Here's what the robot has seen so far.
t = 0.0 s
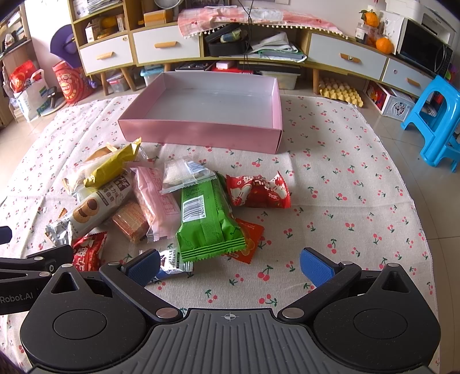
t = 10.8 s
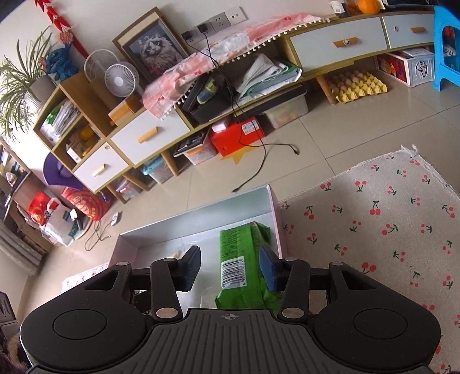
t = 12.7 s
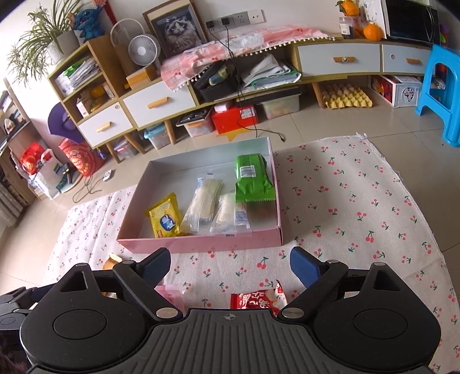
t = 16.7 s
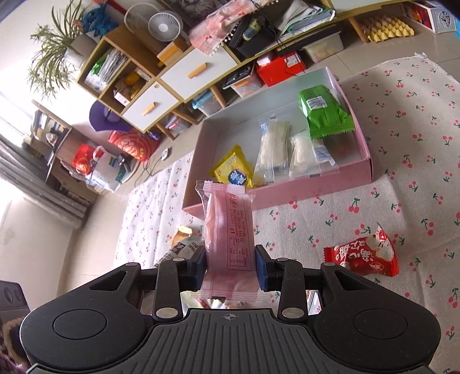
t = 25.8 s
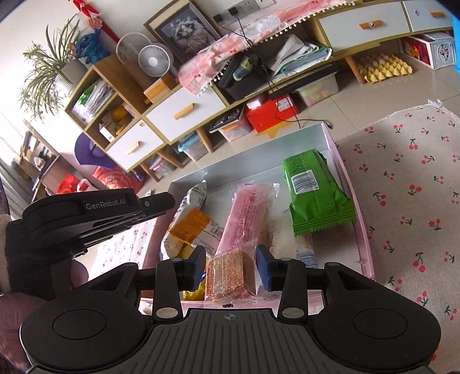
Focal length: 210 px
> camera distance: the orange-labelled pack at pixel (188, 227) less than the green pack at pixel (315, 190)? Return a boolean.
false
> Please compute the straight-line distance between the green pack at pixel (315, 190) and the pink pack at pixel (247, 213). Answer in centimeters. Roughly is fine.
7 cm
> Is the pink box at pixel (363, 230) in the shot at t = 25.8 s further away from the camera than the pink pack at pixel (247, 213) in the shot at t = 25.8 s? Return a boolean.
false
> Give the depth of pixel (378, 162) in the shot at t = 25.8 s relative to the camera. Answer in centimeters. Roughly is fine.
20 cm
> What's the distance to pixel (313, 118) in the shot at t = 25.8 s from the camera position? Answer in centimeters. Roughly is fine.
83 cm
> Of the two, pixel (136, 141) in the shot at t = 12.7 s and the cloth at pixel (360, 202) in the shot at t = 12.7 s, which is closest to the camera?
the cloth at pixel (360, 202) in the shot at t = 12.7 s
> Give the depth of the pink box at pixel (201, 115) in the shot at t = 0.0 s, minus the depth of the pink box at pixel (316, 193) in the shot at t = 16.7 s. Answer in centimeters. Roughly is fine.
14 cm
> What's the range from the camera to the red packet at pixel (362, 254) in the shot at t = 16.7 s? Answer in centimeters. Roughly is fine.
15 cm
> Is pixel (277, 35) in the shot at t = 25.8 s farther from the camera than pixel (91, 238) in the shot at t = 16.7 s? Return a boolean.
false
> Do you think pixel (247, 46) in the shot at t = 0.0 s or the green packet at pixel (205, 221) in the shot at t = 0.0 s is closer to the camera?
the green packet at pixel (205, 221) in the shot at t = 0.0 s
